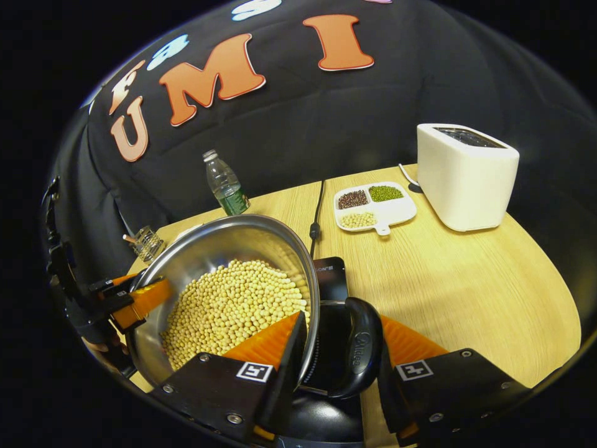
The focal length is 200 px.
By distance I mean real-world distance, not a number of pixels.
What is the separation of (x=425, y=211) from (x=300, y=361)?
35.6 cm

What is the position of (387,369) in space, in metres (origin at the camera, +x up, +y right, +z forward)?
(-0.079, 0.037, 0.063)

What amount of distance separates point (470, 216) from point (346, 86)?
20.81 inches

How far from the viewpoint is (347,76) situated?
1.401 feet

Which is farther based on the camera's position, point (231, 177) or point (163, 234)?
point (163, 234)

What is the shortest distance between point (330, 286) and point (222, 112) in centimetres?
65.0

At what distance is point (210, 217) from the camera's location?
62.1 cm

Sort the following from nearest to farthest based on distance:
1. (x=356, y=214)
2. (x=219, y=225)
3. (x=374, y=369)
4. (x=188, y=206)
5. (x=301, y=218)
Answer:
1. (x=374, y=369)
2. (x=219, y=225)
3. (x=356, y=214)
4. (x=301, y=218)
5. (x=188, y=206)

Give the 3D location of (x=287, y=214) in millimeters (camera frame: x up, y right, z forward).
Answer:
(24, -27, 482)

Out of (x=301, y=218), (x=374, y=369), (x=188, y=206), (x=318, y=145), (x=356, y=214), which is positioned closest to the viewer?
(x=374, y=369)

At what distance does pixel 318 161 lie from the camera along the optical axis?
62.8 centimetres

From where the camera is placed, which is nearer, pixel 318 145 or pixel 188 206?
pixel 318 145

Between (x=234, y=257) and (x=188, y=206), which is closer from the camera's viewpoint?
(x=234, y=257)

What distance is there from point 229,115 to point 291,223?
46.0cm

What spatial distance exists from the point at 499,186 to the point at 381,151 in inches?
18.18

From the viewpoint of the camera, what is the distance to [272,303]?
0.647 ft

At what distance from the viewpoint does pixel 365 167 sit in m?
0.62

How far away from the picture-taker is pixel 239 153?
24.50 inches

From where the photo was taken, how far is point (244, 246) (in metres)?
0.26

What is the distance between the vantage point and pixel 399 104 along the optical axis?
0.46 m

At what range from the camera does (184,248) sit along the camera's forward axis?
260mm

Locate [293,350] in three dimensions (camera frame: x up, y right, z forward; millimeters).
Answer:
(-80, -7, 92)

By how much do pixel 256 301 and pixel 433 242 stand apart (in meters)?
0.27
